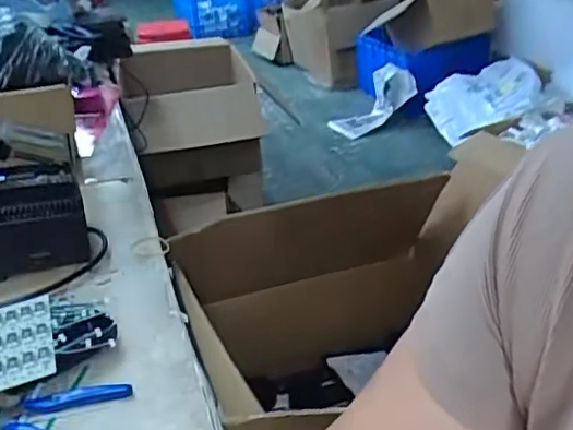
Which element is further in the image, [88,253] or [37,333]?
[88,253]

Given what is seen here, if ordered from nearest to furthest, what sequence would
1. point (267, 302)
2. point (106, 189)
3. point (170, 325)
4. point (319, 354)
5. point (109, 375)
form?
point (109, 375) → point (170, 325) → point (106, 189) → point (267, 302) → point (319, 354)

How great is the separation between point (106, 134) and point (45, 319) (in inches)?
25.11

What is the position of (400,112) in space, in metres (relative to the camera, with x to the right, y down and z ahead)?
(0.485, -0.437, 2.666)

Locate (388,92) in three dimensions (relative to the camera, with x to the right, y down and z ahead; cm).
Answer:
(43.8, -53.0, 268.8)

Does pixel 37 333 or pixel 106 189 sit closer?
pixel 37 333

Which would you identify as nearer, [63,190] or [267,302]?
[63,190]

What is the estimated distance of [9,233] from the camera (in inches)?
26.73

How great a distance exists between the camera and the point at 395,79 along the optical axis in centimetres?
268.2

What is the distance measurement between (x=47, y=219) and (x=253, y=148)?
3.803ft

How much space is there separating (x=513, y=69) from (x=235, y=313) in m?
2.046

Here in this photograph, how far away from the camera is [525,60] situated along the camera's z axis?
2.577 meters

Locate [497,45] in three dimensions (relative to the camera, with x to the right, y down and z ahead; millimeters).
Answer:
(903, -729, 2682)

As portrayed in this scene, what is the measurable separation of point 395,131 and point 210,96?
3.627 feet

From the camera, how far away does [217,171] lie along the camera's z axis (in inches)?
71.56

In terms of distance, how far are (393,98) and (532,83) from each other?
0.553 m

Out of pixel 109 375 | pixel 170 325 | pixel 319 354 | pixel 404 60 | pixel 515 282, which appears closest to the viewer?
pixel 515 282

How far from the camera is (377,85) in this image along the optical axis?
8.909 ft

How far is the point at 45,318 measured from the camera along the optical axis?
561mm

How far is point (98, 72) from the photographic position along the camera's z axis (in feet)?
4.522

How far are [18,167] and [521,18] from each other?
97.08 inches

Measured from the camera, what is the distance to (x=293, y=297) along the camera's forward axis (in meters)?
1.073

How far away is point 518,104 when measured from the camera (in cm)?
246.3
